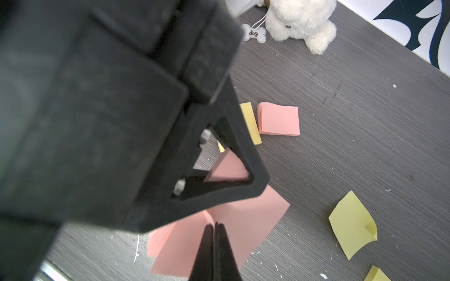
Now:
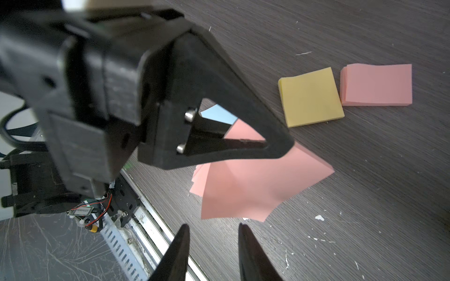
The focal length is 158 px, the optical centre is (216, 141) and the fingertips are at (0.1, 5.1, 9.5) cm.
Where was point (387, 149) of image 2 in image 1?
[288, 168]
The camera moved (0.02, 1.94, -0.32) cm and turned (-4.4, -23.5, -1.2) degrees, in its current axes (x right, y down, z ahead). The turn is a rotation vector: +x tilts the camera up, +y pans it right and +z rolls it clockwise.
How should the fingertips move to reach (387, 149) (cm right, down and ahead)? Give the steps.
Same point in image 1: (288, 168)
Lens distortion: small, but non-square pixels can throw off triangulation
Depth by eye ≈ 21.0 cm
Right of the camera = (x - centre x) * depth / focal length = (387 - 216) * 21.0 / 158 = 22.7 cm
Down from the camera = (y - centre y) * depth / focal length = (149 - 141) * 21.0 / 158 = 1.1 cm
From the fingertips = (right, down, depth) - fingertips = (22.7, 1.1, 21.0) - (0.1, 5.1, 9.5) = (22.6, -4.0, 11.5) cm
Would the fingertips close on that exact spot? no
